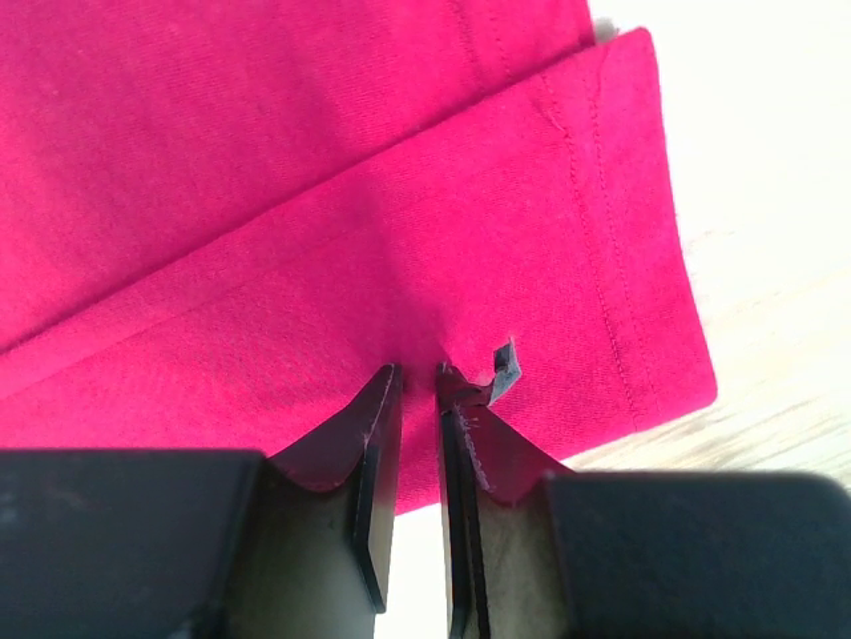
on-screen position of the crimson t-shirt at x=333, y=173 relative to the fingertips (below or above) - above
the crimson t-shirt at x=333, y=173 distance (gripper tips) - 0.062 m
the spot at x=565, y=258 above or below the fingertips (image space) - above
